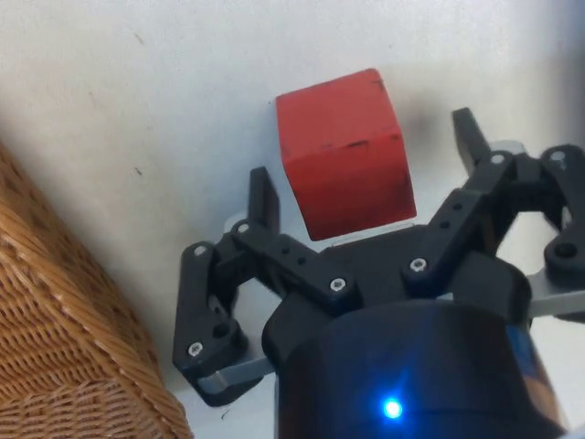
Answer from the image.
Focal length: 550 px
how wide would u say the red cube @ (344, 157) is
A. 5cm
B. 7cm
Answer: A
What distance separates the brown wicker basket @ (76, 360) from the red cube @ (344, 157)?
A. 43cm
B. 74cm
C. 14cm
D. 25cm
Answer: D
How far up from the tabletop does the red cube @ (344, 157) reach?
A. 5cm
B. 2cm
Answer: A
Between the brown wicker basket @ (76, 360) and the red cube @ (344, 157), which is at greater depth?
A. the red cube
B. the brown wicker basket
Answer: B
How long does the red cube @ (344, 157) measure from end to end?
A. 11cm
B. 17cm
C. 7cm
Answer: C
